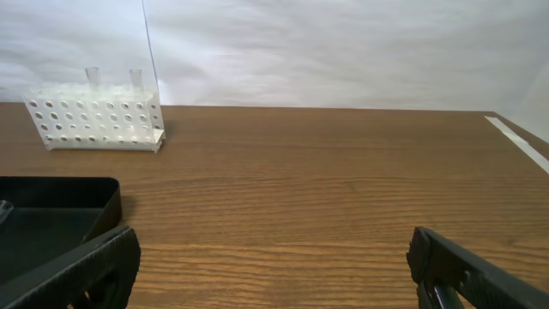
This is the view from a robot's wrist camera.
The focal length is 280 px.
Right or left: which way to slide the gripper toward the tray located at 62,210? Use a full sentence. For alignment with the tray located at 62,210, the direction of travel is left.
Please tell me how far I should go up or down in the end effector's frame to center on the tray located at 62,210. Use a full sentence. For the arm to point straight at the tray located at 62,210, its up/down shift in gripper coordinates is 5.6 in down.
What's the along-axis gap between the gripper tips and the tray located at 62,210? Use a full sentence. The axial distance from the jaws to the tray located at 62,210 is 7.4 in.
